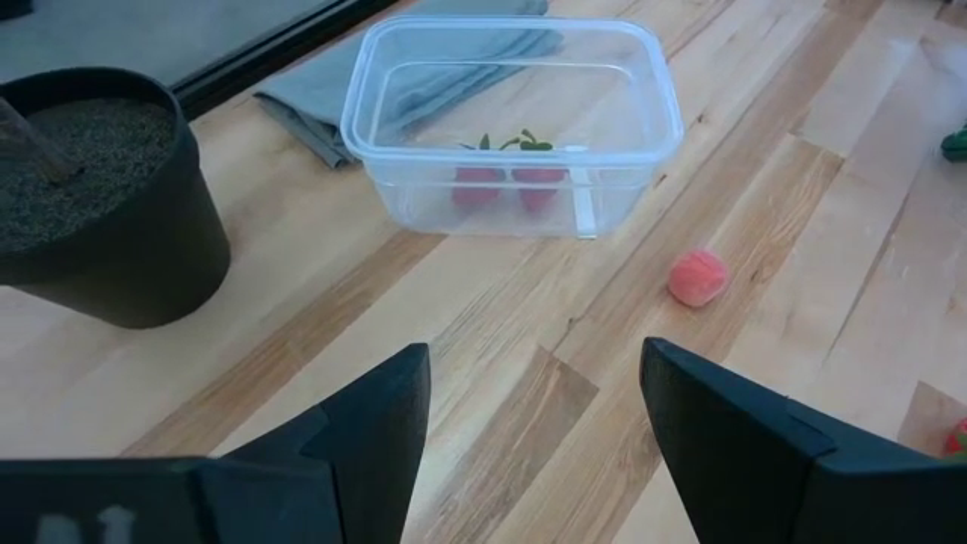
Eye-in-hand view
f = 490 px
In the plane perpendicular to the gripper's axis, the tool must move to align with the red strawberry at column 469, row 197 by 2.1 centimeters to the left and 0.5 centimeters up.
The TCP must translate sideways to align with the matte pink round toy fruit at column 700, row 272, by 11.0 centimeters to the right.
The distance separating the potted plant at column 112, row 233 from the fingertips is 20.3 centimeters.
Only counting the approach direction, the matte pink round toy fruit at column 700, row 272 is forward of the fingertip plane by 16.5 centimeters.
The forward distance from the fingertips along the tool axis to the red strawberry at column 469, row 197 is 17.1 centimeters.
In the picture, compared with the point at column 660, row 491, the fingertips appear higher.
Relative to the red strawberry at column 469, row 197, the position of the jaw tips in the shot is lower.
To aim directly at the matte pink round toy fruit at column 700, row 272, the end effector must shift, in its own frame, down.
